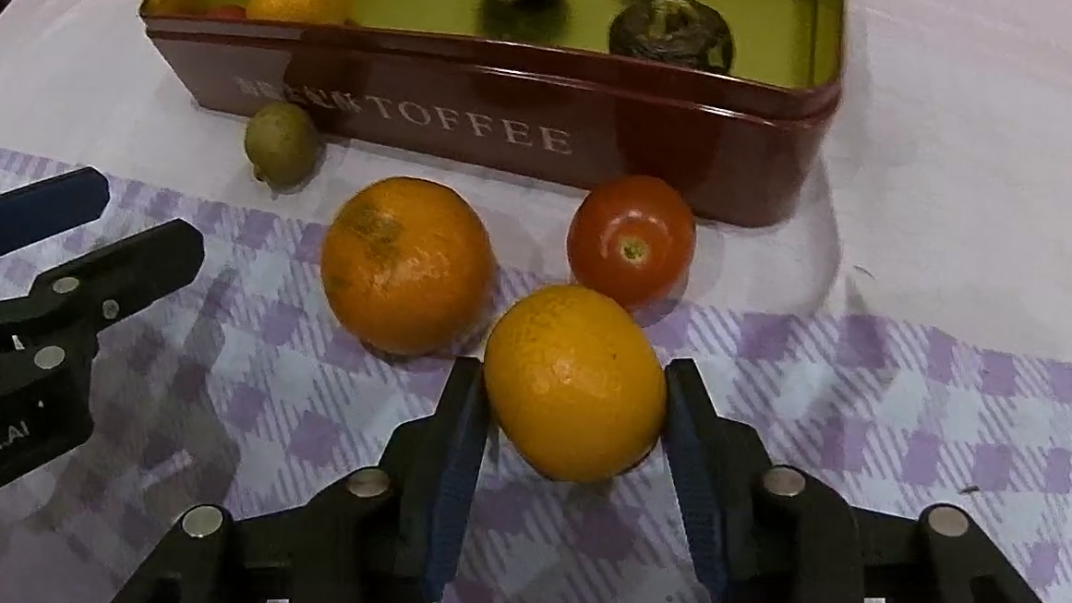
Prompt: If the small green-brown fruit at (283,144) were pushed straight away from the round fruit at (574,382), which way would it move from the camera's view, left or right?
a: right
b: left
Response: b: left

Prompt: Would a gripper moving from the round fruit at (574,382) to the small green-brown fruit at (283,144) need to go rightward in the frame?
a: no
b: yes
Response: a: no

